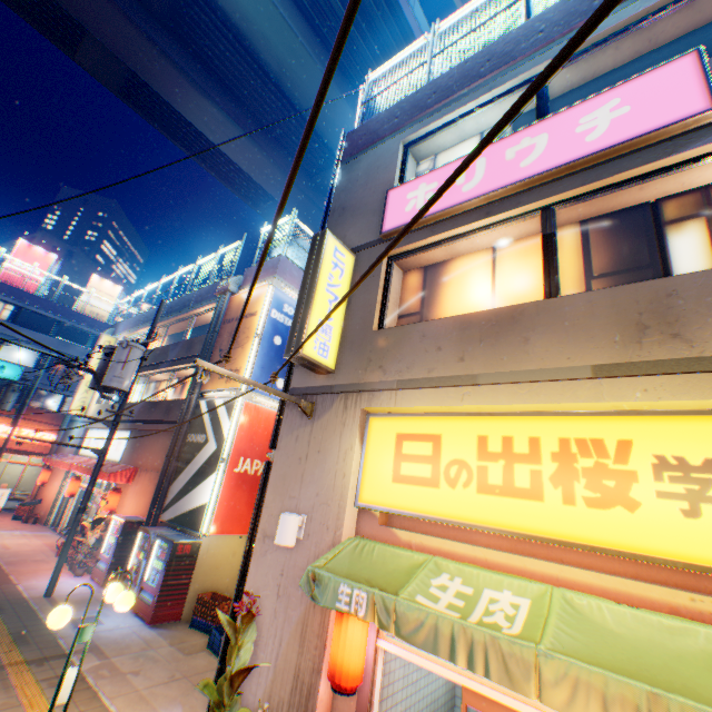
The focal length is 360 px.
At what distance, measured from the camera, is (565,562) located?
12.7 feet

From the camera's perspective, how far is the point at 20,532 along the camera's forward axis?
17.0 m

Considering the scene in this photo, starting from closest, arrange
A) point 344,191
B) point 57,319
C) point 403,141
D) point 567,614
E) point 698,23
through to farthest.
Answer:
point 567,614
point 698,23
point 403,141
point 344,191
point 57,319

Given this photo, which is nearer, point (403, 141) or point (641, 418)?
point (641, 418)

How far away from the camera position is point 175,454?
1312cm

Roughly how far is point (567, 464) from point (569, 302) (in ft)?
6.31

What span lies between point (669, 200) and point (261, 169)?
2571 centimetres

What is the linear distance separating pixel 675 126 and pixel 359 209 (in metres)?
5.15

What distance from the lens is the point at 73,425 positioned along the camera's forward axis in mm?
22703

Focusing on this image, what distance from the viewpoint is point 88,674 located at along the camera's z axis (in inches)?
278

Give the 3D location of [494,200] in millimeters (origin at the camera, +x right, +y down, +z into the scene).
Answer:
(2188, -2452, 5625)

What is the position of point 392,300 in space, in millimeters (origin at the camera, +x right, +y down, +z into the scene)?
(690, -1051, 6797)

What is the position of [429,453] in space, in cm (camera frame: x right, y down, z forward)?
(100, 132, 482)

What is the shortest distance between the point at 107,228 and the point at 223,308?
3335 inches

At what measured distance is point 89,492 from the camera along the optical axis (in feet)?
37.5

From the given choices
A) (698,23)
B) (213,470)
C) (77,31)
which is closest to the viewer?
(698,23)

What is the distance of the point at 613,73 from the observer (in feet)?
19.5

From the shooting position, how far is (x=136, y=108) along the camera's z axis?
78.6ft

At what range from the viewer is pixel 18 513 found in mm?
19688

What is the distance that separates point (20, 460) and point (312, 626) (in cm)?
3930

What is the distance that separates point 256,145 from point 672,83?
24079 mm

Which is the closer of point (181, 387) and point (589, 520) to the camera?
point (589, 520)
